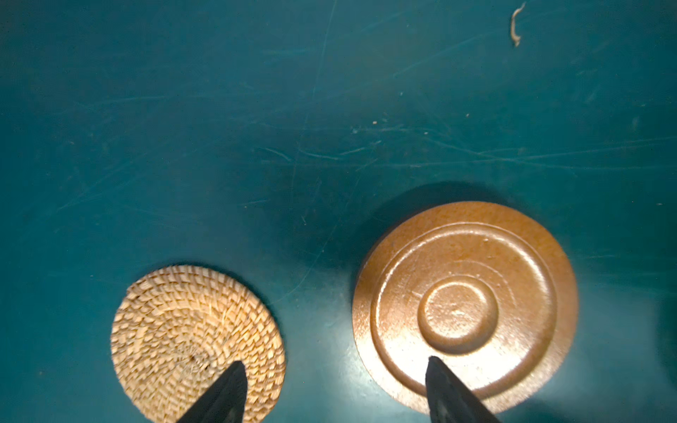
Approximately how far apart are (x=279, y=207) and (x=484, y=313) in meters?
0.119

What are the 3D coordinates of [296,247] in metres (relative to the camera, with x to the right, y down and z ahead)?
(-0.021, 0.009, 0.131)

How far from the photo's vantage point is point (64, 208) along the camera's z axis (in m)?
0.137

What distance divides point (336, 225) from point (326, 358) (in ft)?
0.243

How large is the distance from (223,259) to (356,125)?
0.327 ft

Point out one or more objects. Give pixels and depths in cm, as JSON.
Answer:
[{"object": "rattan coaster", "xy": [190, 329], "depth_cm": 14.0}, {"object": "wooden coaster", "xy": [465, 304], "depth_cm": 12.3}]

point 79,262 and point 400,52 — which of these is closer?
point 400,52

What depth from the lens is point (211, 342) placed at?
0.141m

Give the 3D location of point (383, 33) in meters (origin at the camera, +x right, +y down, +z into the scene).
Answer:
(0.023, -0.087, 0.111)

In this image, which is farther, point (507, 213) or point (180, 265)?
point (180, 265)

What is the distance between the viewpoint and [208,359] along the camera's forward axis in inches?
5.59

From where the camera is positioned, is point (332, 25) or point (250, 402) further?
point (250, 402)

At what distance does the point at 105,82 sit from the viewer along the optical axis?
12.4cm

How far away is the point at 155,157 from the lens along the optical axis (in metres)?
0.129

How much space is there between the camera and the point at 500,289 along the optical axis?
119 mm

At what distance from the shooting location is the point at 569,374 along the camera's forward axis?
13.1cm

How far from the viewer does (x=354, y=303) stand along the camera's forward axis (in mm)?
125

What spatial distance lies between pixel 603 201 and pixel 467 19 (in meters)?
0.104
